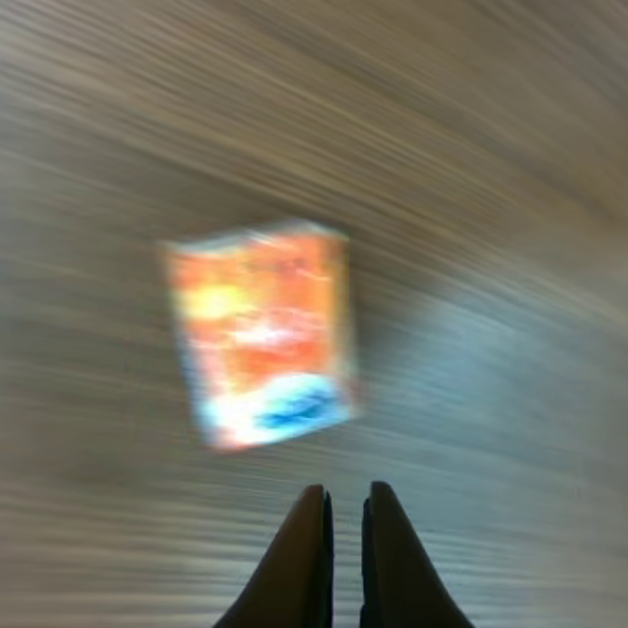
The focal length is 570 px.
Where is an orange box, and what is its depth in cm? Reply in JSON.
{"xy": [261, 337], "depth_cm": 19.6}
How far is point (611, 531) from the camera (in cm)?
35.3
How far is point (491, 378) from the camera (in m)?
0.28
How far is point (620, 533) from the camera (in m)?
0.36
